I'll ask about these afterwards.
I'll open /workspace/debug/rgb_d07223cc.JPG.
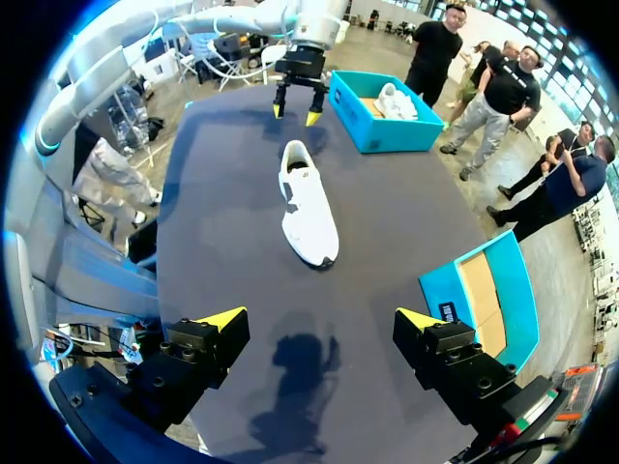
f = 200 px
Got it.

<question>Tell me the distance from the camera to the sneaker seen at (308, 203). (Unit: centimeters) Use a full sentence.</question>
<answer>The sneaker seen at (308, 203) sits 40.4 cm from the camera.</answer>
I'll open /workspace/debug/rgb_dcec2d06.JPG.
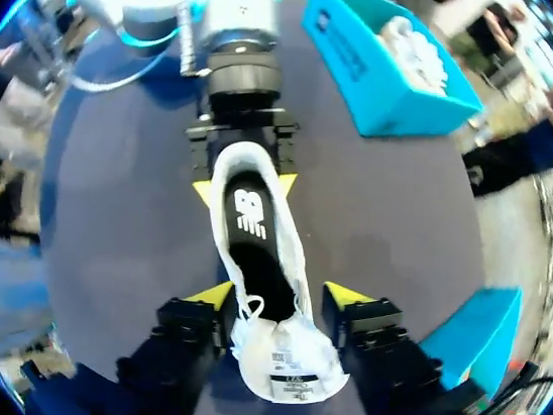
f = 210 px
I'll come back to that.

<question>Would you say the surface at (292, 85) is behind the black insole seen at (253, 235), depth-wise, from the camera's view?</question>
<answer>Yes</answer>
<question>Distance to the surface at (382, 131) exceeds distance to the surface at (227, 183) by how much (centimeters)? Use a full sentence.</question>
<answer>The depth of the surface at (382, 131) minus the depth of the surface at (227, 183) comes out to 7.9 cm.</answer>
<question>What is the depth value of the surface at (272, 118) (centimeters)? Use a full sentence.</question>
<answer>From where the picture was taken, the surface at (272, 118) is about 22.3 cm away.</answer>
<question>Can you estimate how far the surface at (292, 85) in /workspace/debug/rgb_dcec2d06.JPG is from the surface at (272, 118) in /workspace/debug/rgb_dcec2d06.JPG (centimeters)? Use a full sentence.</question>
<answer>A straight line from the surface at (272, 118) in /workspace/debug/rgb_dcec2d06.JPG to the surface at (292, 85) in /workspace/debug/rgb_dcec2d06.JPG would be 16.7 cm long.</answer>
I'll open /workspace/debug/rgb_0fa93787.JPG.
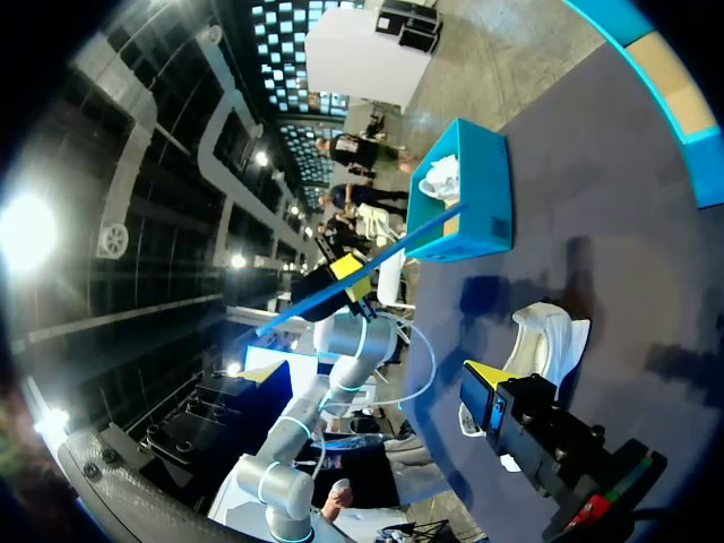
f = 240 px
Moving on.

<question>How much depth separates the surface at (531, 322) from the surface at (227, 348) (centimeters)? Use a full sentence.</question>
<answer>The additional distance from the camera to the surface at (227, 348), beyond the surface at (531, 322), is 526.8 cm.</answer>
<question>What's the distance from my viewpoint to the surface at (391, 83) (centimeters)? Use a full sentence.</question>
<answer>In camera coordinates, the surface at (391, 83) has a depth of 418.3 cm.</answer>
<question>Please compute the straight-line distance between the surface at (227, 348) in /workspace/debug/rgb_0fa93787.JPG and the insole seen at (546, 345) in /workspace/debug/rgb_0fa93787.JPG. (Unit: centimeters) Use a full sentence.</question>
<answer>As the crow flies, the surface at (227, 348) in /workspace/debug/rgb_0fa93787.JPG to the insole seen at (546, 345) in /workspace/debug/rgb_0fa93787.JPG is 714.0 cm.</answer>
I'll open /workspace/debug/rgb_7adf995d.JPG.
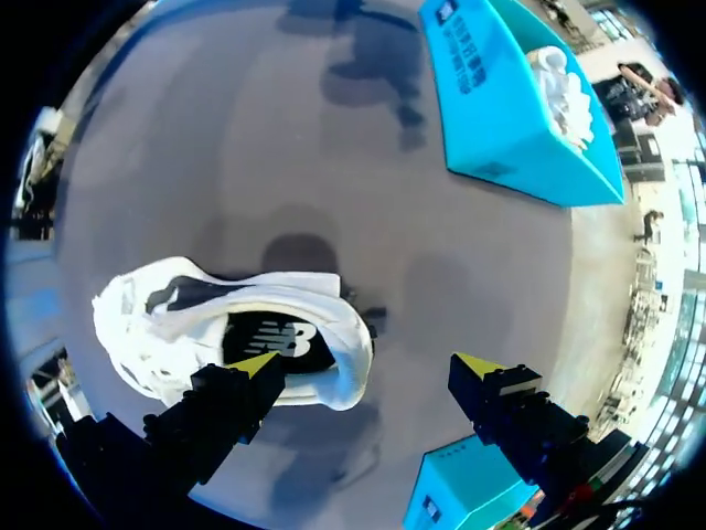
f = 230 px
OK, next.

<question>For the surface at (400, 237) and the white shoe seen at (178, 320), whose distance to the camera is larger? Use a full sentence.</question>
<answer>Of the two, the surface at (400, 237) and the white shoe seen at (178, 320), the farther is the surface at (400, 237).</answer>
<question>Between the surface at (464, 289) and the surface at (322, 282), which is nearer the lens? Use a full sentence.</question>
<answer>Comparing the surface at (322, 282) with the surface at (464, 289), the nearer to the camera is the surface at (322, 282).</answer>
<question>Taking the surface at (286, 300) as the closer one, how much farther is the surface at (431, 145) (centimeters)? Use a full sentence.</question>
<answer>How much farther the surface at (431, 145) is than the surface at (286, 300) from the camera: 10.1 cm.</answer>
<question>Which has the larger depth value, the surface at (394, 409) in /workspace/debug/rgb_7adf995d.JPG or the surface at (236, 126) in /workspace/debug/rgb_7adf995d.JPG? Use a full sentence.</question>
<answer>Seen from the camera, of the surface at (394, 409) in /workspace/debug/rgb_7adf995d.JPG and the surface at (236, 126) in /workspace/debug/rgb_7adf995d.JPG the further one is the surface at (394, 409) in /workspace/debug/rgb_7adf995d.JPG.</answer>
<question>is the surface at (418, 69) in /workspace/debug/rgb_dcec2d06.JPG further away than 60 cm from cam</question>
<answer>No</answer>
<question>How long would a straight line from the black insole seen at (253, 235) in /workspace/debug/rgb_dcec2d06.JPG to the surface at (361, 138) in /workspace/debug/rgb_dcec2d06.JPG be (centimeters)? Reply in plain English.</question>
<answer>Straight-line distance, the black insole seen at (253, 235) in /workspace/debug/rgb_dcec2d06.JPG to the surface at (361, 138) in /workspace/debug/rgb_dcec2d06.JPG: 24.9 cm.</answer>
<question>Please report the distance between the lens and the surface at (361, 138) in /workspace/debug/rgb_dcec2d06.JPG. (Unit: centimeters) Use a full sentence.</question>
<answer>From where the picture was taken, the surface at (361, 138) in /workspace/debug/rgb_dcec2d06.JPG is about 33.4 cm away.</answer>
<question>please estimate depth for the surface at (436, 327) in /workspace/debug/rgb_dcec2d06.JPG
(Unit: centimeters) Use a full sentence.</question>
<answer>The surface at (436, 327) in /workspace/debug/rgb_dcec2d06.JPG appears at a camera distance of 29.0 cm.</answer>
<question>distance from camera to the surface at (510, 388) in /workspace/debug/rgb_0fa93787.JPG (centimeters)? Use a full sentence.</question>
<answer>The estimated depth of the surface at (510, 388) in /workspace/debug/rgb_0fa93787.JPG from the camera is 7.0 cm.</answer>
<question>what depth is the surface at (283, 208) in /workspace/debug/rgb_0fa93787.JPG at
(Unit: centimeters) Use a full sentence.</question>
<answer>The distance between the lens and the surface at (283, 208) in /workspace/debug/rgb_0fa93787.JPG is 702.1 cm.</answer>
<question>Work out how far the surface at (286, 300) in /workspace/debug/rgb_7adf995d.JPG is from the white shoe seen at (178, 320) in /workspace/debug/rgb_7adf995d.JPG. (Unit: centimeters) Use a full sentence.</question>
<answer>The segment joining the surface at (286, 300) in /workspace/debug/rgb_7adf995d.JPG and the white shoe seen at (178, 320) in /workspace/debug/rgb_7adf995d.JPG has a length of 6.9 cm.</answer>
